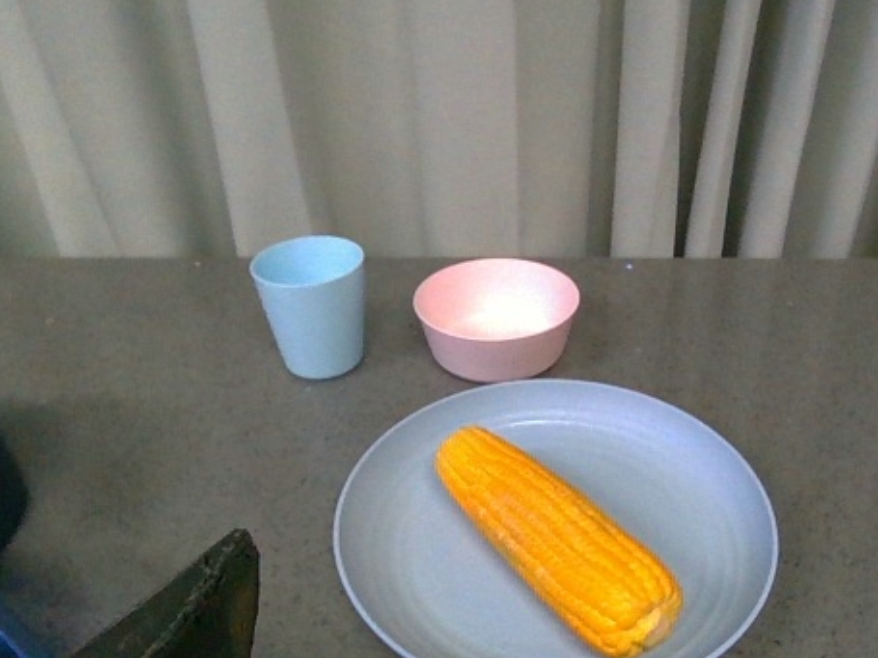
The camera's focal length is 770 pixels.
Prompt: Which is narrower when measured in real life, the plate located at (x=425, y=579) or the corn?
Response: the corn

Prompt: Taking the corn as the fixed target, in which direction, right or left, must the plate located at (x=425, y=579) travel within the frame?
Response: right

